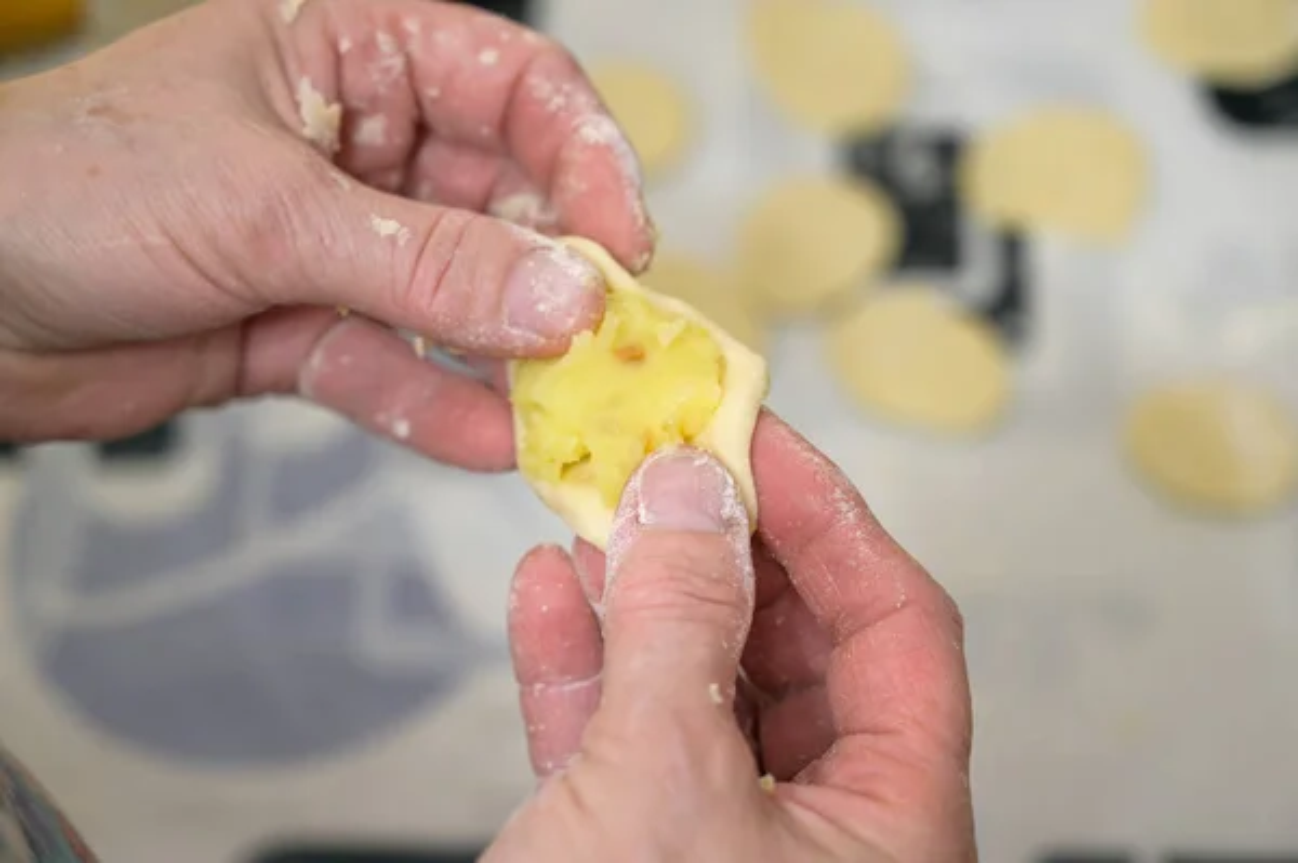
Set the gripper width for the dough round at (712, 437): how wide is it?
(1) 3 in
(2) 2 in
(2) 2 in
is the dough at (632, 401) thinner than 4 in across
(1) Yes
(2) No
(1) Yes
